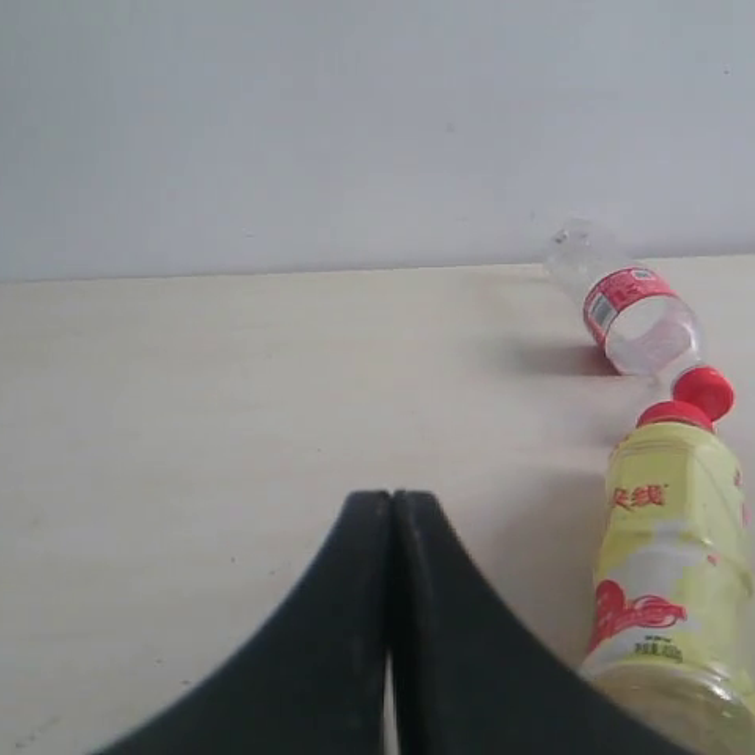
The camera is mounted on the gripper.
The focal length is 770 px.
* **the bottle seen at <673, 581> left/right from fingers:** 10.6 cm to the right
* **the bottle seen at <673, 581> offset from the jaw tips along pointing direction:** 14.6 cm
